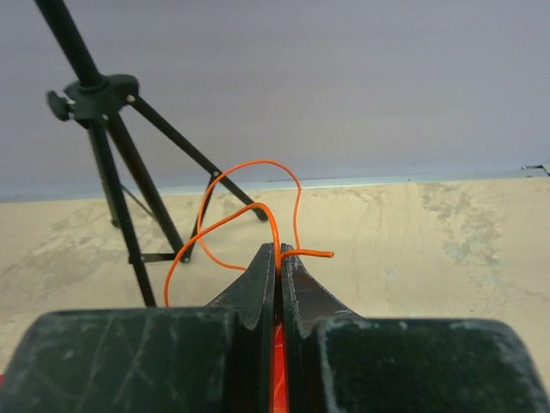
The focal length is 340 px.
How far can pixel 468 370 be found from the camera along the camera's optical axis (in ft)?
0.099

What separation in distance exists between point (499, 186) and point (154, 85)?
60.0cm

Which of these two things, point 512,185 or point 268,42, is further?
point 512,185

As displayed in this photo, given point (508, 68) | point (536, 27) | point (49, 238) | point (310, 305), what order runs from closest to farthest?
point (310, 305) < point (536, 27) < point (508, 68) < point (49, 238)

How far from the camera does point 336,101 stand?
1.734 ft

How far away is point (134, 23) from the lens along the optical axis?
0.440 metres

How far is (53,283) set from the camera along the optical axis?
513 mm

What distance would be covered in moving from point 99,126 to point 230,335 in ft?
1.018

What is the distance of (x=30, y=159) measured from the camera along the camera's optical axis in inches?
23.70

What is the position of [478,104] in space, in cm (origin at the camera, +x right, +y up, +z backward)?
(31.2, 17.0, -53.2)

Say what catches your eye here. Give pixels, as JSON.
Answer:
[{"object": "orange cable", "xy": [259, 204]}]

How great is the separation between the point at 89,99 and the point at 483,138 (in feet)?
1.947

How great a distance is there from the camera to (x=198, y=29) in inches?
17.57

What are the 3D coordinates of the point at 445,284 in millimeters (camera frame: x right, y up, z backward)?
(234, -103, -479)

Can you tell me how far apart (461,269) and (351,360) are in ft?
1.746

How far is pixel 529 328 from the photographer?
43.4cm

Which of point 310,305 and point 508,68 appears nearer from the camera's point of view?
point 310,305

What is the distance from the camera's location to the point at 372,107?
536 millimetres
